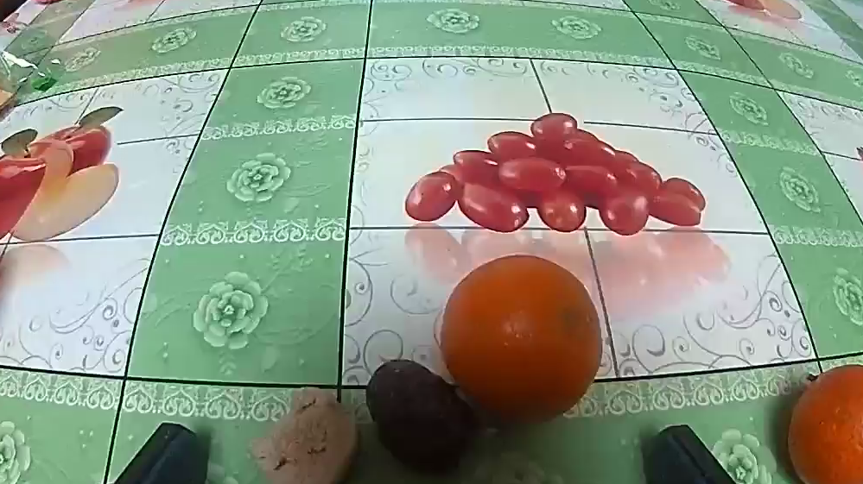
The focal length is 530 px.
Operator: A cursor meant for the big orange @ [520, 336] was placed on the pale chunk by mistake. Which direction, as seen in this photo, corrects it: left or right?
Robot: right
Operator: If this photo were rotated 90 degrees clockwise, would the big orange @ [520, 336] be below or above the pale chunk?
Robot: below
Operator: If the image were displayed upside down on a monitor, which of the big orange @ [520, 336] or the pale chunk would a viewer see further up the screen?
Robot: the pale chunk
